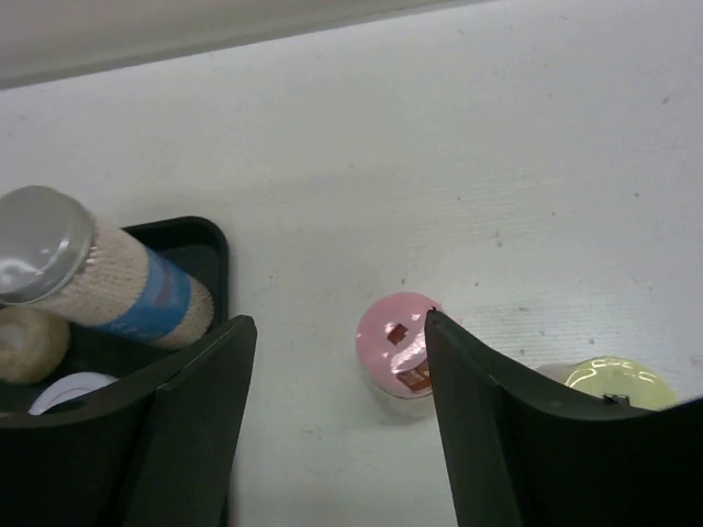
Find the distance between the point at 19,270 and the camera.
Relative to the camera, the point at 19,270 sits at a depth of 7.8 inches.
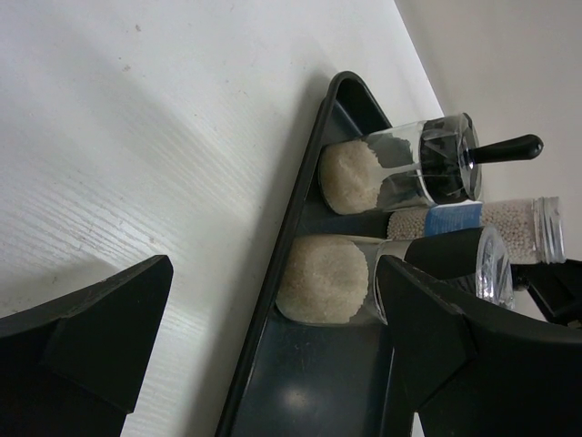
Find the distance between the point at 285,122 and the camera.
Relative to the camera, the point at 285,122 sits at a depth of 10.5 inches.
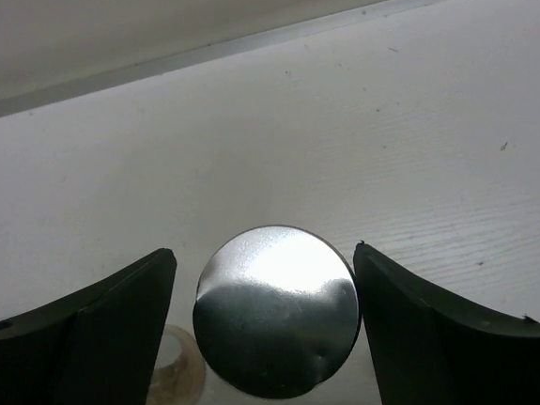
Find the distance between the point at 504,227 and the camera.
Relative to the camera, the point at 504,227 sits at a depth of 10.1 inches.
